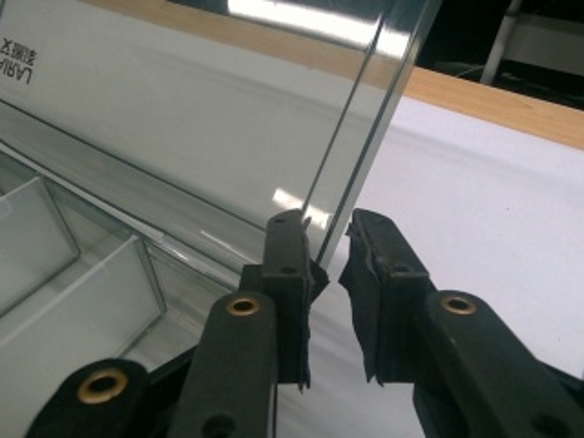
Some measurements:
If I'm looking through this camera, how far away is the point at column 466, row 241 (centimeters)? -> Its depth is about 17.6cm.
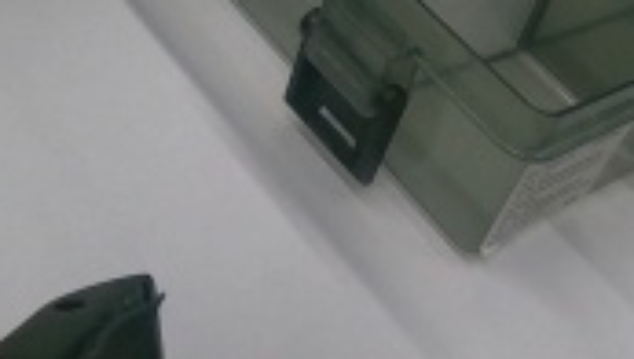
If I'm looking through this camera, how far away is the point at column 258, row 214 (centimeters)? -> Its depth is about 16.0cm.
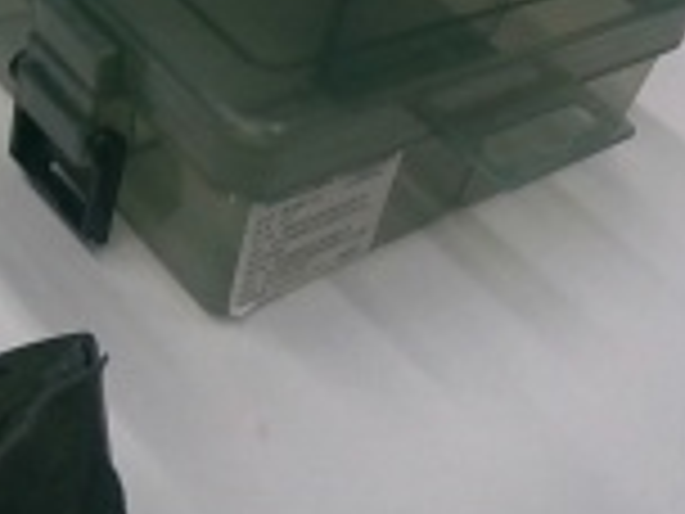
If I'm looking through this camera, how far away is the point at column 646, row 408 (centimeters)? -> Its depth is about 19.0cm.
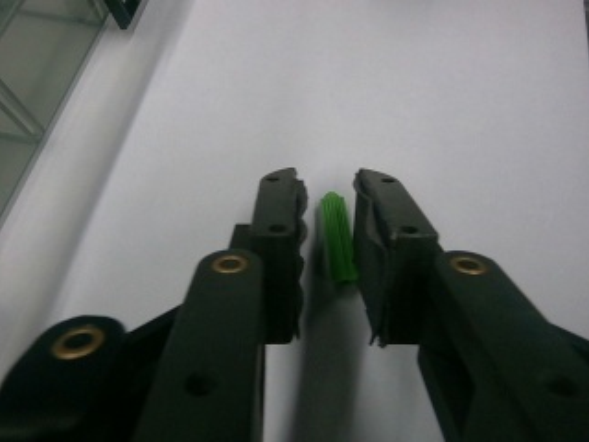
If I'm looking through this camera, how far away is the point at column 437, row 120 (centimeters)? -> Its depth is about 12.6cm.
